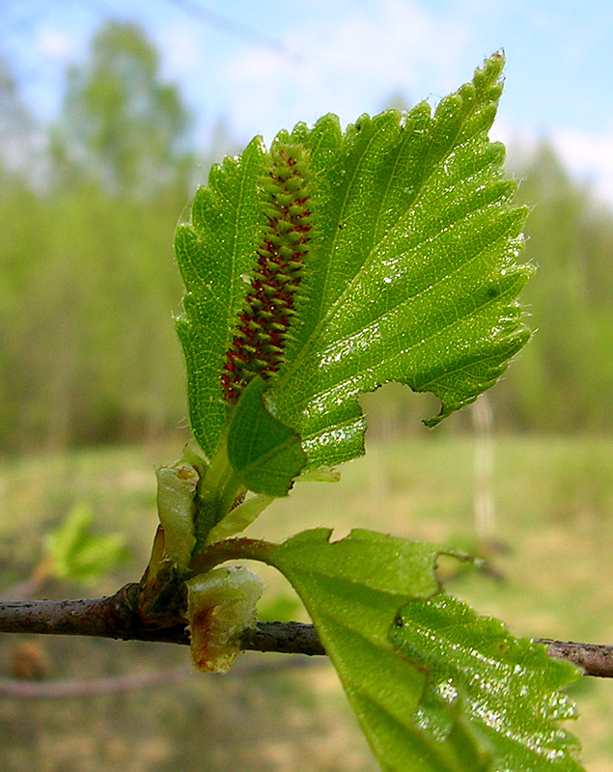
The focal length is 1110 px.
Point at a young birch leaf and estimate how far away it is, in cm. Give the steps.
Pixel: (354, 271)
Endpoints: (192, 402), (501, 151)
Apparent size = √((501 - 192)² + (402 - 151)²) = 398 px
True size ≈ 2.3 cm
Distance = focal length × true size / apparent size = 1110 × 2.3 / 398 = 6.4 cm
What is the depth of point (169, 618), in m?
0.06
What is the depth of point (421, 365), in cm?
6.5
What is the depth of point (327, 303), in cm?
6.4
